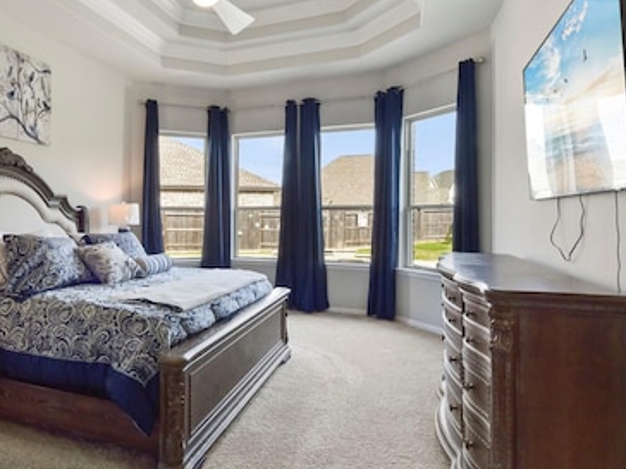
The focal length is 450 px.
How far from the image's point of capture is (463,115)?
4.63 meters

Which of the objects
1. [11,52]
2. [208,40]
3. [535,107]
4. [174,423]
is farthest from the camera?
[208,40]

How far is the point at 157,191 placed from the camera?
5282 millimetres

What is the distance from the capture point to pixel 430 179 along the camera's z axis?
5.24 meters

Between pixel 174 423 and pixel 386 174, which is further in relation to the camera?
pixel 386 174

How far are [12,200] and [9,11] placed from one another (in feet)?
5.14

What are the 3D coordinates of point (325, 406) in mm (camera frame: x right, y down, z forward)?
(48, 1056, 2937)

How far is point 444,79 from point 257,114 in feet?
7.21

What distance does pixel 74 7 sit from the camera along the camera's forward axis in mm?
3433

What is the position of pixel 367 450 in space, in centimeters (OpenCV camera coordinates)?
(24, 108, 243)

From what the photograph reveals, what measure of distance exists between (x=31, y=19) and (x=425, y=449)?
4242 mm

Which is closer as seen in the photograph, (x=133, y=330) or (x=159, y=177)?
(x=133, y=330)

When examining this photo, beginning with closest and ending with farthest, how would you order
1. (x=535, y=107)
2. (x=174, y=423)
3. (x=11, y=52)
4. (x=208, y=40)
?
(x=174, y=423) < (x=535, y=107) < (x=11, y=52) < (x=208, y=40)

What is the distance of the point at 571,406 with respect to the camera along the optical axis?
5.57 feet

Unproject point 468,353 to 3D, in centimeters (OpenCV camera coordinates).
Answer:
(61, 49, 209)

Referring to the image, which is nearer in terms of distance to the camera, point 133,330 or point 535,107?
point 133,330

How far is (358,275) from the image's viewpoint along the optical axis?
5681 mm

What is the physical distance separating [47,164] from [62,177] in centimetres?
24

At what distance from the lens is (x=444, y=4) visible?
12.8 ft

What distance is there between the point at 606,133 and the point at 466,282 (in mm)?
690

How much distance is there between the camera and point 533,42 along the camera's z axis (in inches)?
118

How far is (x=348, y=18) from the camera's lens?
4743 mm

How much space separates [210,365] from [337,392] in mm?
1180
